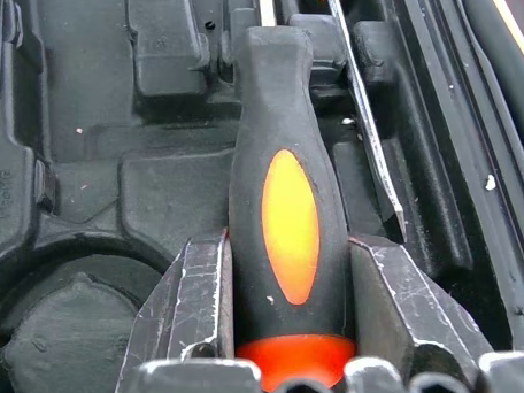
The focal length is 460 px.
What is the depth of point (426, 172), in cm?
12.5
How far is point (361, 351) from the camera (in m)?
0.080
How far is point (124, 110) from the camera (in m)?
0.141
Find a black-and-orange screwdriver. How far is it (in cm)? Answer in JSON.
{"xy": [287, 226], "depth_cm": 8.7}
